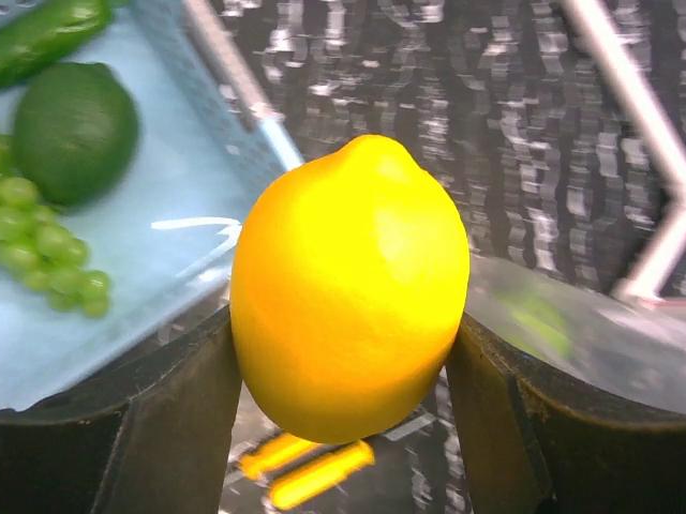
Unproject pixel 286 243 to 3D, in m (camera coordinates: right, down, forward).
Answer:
(-0.012, -0.003, 0.103)

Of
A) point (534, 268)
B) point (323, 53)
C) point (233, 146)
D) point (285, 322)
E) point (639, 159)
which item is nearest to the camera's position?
point (285, 322)

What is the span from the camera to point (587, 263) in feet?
1.643

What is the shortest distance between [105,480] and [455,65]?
460 millimetres

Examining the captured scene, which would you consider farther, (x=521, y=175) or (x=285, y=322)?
(x=521, y=175)

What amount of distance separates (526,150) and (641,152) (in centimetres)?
19.0

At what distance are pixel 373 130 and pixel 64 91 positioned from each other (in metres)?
0.232

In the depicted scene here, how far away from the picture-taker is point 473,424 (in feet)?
0.366

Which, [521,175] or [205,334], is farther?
[521,175]

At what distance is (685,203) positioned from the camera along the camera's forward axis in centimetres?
54.7

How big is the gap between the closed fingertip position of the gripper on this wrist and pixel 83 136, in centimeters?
20.0

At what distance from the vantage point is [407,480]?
39.3 cm

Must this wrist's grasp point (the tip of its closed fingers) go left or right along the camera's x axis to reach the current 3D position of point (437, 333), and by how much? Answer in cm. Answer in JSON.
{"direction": "right", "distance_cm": 2.2}

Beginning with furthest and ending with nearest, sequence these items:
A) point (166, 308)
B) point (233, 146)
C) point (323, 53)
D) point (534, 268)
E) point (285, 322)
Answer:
point (534, 268) → point (323, 53) → point (233, 146) → point (166, 308) → point (285, 322)

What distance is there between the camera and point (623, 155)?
1.764ft

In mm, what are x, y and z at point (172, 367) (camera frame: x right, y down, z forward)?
(-34, 22, 92)

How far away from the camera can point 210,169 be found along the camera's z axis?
339 millimetres

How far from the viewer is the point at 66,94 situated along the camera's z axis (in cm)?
25.8

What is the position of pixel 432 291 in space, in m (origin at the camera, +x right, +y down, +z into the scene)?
(0.021, 0.008, 0.106)

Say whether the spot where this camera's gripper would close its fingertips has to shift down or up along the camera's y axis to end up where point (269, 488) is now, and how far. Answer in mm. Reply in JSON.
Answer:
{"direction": "down", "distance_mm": 154}

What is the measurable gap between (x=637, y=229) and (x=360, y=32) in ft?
1.301

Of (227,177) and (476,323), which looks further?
(227,177)

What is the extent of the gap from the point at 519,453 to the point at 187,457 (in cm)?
6.4

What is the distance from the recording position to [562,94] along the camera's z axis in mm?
502

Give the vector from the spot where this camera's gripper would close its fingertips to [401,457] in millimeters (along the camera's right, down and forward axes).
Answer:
(49, 152, 242)

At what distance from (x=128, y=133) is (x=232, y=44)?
0.128 meters

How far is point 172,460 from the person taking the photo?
0.279 ft
